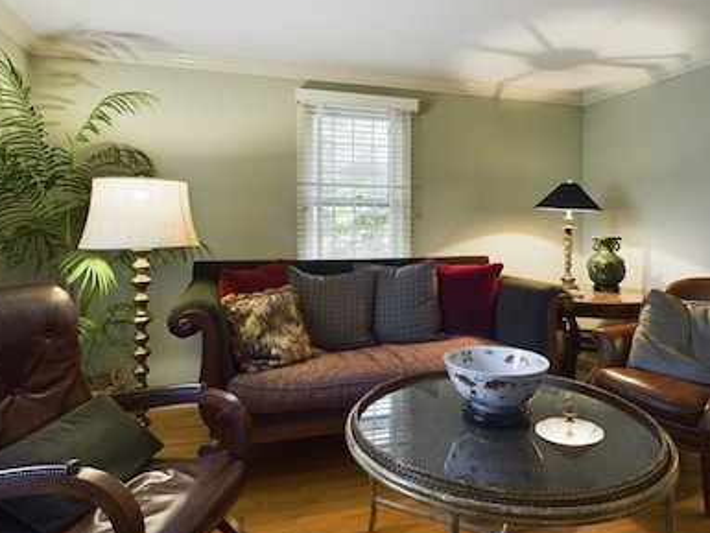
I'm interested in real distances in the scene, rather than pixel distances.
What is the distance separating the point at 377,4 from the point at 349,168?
135 centimetres

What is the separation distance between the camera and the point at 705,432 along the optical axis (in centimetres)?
200

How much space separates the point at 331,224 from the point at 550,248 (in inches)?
73.4

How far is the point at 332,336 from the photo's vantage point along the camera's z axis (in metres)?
2.83

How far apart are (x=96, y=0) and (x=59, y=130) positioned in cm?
96

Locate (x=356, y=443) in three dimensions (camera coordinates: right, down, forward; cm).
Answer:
(1, 51, 150)

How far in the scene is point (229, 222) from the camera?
3319mm

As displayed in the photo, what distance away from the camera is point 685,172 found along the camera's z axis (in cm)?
302

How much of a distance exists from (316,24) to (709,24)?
85.3 inches

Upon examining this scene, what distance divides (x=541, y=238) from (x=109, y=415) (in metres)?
3.30

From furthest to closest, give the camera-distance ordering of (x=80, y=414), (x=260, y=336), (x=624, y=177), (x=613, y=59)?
(x=624, y=177) > (x=613, y=59) > (x=260, y=336) > (x=80, y=414)

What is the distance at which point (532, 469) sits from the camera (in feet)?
4.32

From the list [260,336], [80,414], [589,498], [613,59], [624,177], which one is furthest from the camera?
[624,177]

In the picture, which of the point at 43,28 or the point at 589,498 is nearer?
the point at 589,498

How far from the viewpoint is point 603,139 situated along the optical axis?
12.2 feet

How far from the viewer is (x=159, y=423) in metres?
3.09

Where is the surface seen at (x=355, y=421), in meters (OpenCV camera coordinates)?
(0.01, 0.49, 1.64)

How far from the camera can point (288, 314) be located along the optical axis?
258 cm

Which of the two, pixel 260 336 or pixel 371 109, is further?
pixel 371 109

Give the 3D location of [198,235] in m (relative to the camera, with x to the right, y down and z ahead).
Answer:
(-1.03, -0.23, 3.29)

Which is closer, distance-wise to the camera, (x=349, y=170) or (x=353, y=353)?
(x=353, y=353)

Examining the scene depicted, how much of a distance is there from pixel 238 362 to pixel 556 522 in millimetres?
1666

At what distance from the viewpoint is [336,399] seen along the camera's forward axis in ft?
7.78
